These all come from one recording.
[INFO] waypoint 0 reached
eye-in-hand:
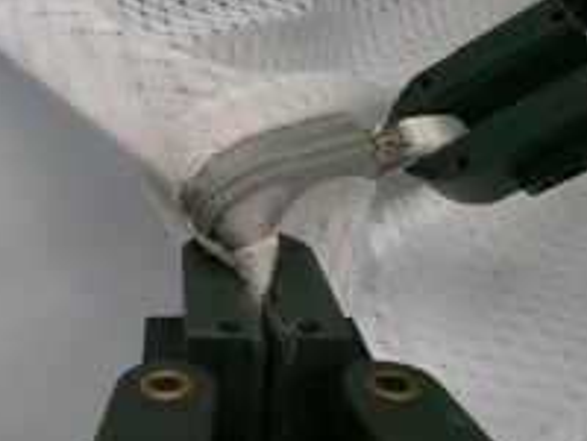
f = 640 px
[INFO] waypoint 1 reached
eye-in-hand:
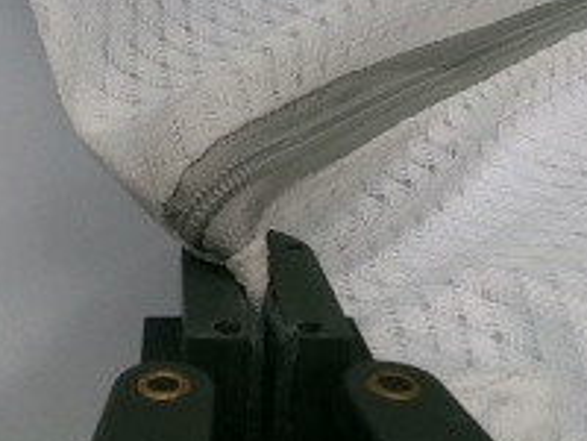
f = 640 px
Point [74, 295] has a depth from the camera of 12.1 centimetres.
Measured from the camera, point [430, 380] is 7.4 centimetres away.
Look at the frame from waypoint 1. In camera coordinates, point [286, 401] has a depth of 7.7 centimetres.
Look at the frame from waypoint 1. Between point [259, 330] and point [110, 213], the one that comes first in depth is point [259, 330].
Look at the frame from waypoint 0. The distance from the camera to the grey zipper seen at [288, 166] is 9.9 centimetres.
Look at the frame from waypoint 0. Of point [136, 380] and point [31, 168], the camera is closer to point [136, 380].
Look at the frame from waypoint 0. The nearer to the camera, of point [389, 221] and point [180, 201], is point [180, 201].
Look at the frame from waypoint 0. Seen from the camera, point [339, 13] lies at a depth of 23.6 centimetres.
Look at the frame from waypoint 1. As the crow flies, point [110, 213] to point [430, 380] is 8.3 centimetres.
